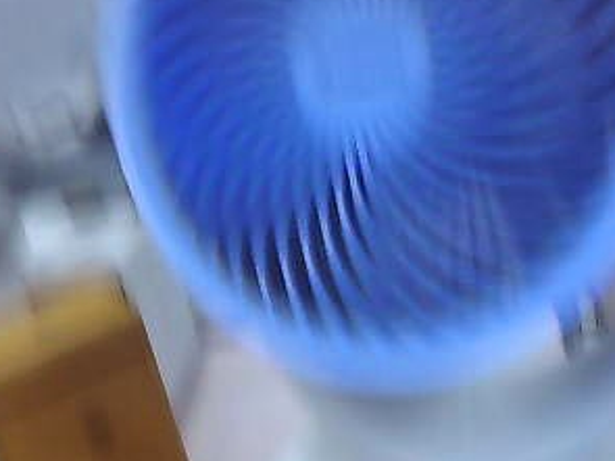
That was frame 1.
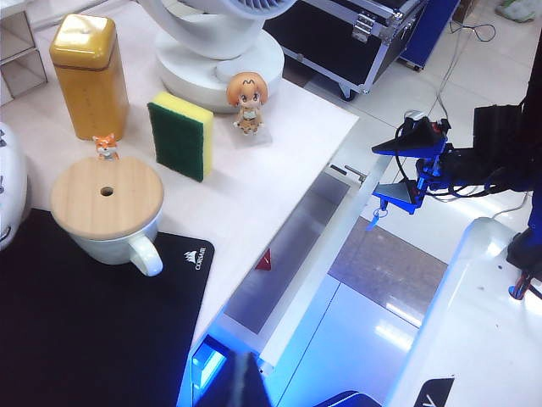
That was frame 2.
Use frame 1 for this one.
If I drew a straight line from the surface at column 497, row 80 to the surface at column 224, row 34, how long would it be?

approx. 9.9 centimetres

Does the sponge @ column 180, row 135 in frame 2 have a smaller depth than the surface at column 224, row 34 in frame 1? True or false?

false

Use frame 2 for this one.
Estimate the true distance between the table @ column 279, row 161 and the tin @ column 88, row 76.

approx. 26.6 centimetres

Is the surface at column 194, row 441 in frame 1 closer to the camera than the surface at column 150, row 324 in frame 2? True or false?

false

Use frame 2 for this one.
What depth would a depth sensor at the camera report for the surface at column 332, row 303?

approx. 123.2 centimetres

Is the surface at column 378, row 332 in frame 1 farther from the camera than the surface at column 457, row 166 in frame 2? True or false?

false

